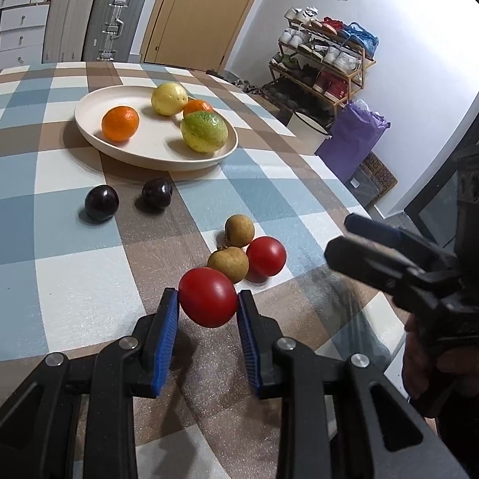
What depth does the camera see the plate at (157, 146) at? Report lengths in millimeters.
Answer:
Approximately 258 mm
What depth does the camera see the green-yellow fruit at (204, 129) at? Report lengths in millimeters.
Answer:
Approximately 242 mm
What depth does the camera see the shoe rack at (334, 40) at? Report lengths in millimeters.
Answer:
Approximately 1072 mm
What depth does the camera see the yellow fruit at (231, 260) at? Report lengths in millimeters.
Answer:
Approximately 162 mm
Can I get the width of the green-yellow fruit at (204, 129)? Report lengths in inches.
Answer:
Approximately 2.0 in
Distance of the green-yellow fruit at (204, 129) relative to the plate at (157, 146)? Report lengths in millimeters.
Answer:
Approximately 55 mm
